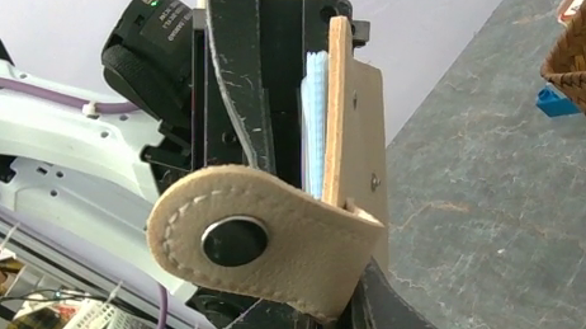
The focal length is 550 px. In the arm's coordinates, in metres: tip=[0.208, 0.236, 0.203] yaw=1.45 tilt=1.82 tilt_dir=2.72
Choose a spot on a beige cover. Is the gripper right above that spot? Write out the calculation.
Beige cover: pixel (353, 141)
Where the gripper would land: below the image
Offset right in the image: about 0.033 m
Offset up in the image: about -0.012 m (as if seen from straight overhead; perspective puts the point's pixel above the landing spot)
Image right, in the arm's axes = (cos(yaw), sin(yaw)) = (cos(1.45), sin(1.45)) = (0.121, 0.993)
Image up, in the arm's axes = (-sin(yaw), cos(yaw)) = (-0.993, 0.121)
Move = offset right * image right + offset up * image up = 0.033 * (0.121, 0.993) + (-0.012) * (-0.993, 0.121) = (0.016, 0.031) m
Target = tip + move = (0.208, 0.236) + (0.016, 0.031) = (0.224, 0.267) m
Length of the move = sqrt(0.016^2 + 0.031^2) = 0.035 m
Lined up (within 0.02 m)? 0.035 >= 0.02, so no
